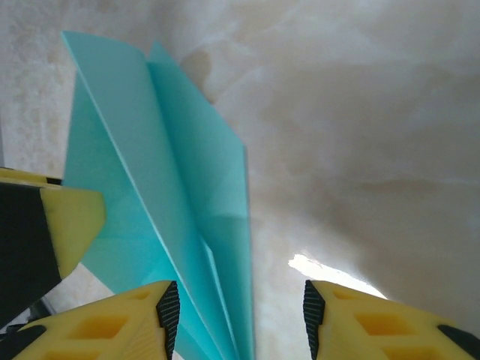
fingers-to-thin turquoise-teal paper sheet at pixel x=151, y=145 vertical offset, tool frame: up 2.5 centimeters
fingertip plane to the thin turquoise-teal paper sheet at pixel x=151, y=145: 7.2 centimeters
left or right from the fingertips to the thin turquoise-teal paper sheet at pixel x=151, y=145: left
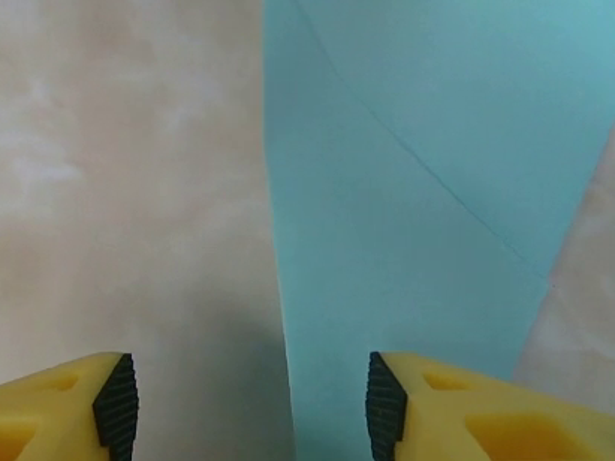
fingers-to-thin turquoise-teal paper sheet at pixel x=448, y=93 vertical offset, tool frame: up 2.3 centimeters
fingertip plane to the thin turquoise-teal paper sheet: 7.3 centimeters
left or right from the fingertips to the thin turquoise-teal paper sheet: right
